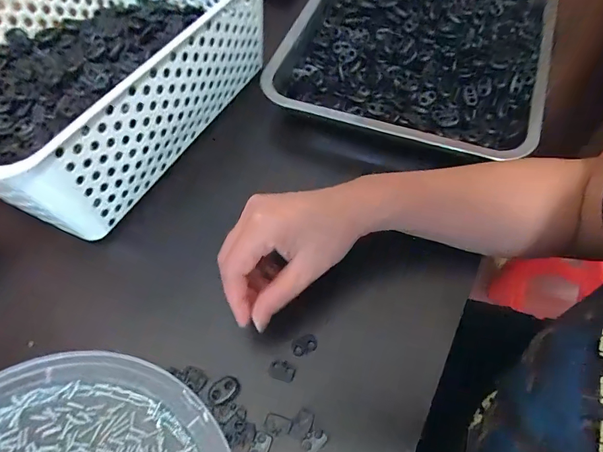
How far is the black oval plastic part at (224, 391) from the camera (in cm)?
28.6
